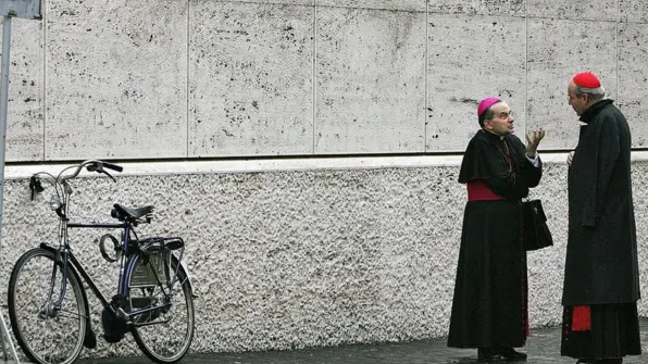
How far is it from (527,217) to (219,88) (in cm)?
221

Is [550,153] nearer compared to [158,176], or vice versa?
[158,176]

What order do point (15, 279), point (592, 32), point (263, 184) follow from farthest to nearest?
point (592, 32), point (263, 184), point (15, 279)

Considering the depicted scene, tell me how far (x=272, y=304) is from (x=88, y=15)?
2.63 m

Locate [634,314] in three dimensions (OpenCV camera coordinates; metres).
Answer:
(1.90, 0.81, 18.47)

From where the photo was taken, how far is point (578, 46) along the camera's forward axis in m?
23.6

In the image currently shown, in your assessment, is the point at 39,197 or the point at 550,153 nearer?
the point at 39,197

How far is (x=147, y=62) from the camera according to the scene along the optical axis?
19155 mm

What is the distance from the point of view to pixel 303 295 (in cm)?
2042

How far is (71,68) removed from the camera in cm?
1855

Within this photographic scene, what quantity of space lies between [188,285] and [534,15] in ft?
17.5

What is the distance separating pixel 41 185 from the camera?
18076 millimetres

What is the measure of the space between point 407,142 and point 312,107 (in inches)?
48.4

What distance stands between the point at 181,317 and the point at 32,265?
5.49ft

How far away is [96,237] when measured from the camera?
61.0 ft

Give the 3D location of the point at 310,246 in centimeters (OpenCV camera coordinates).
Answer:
(-9, 44, 2050)

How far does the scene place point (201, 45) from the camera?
1964 cm

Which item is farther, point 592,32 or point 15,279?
point 592,32

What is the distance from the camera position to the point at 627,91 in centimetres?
2427

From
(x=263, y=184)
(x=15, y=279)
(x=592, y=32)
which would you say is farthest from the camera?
(x=592, y=32)

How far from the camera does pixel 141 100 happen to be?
62.8ft

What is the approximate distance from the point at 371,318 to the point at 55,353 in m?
3.87

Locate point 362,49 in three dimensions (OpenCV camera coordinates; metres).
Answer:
(0.27, -0.93, 21.20)
